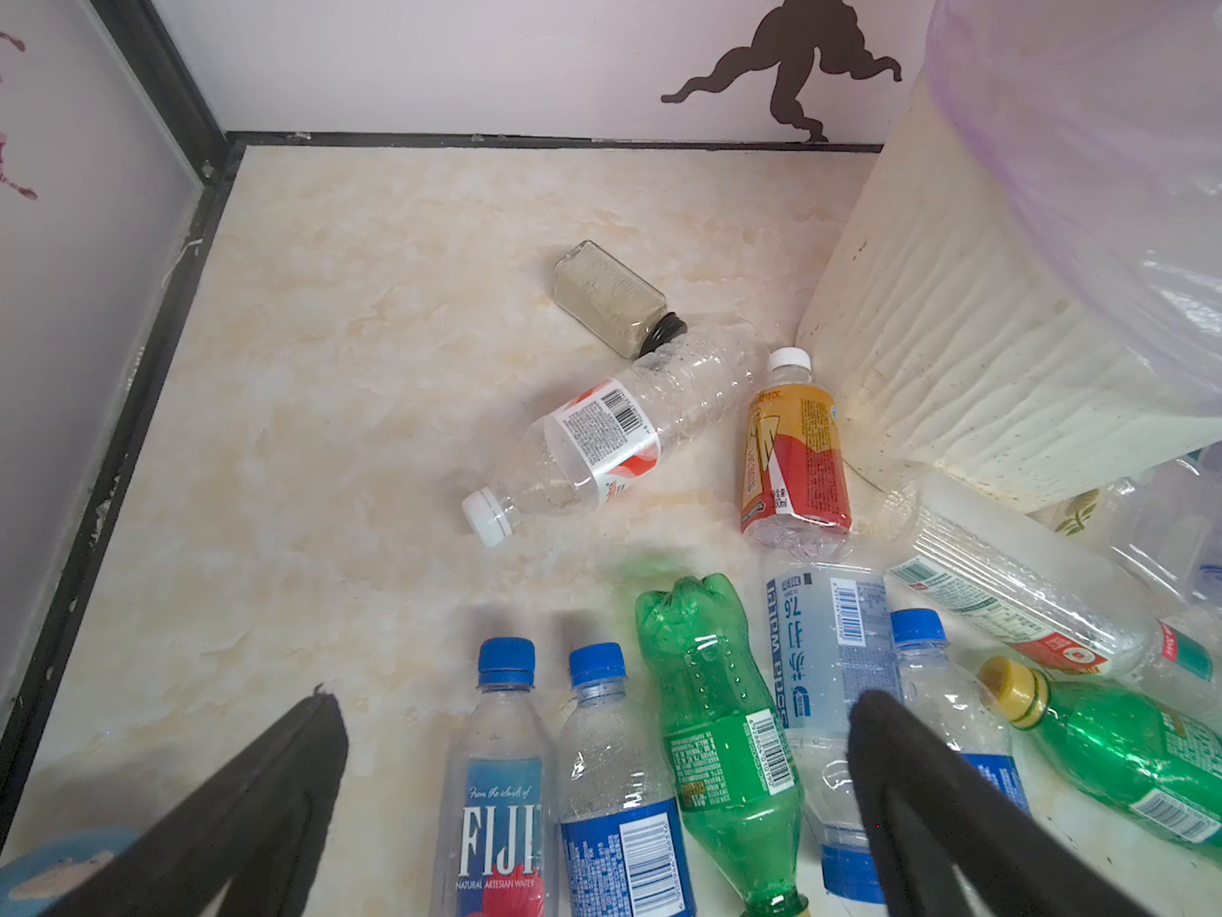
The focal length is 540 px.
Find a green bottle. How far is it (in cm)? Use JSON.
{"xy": [738, 781], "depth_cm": 24.5}
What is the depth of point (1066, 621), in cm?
29.3
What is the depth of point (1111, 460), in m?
0.280
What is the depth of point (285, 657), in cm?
30.6
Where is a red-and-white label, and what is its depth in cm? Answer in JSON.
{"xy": [605, 422], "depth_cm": 32.3}
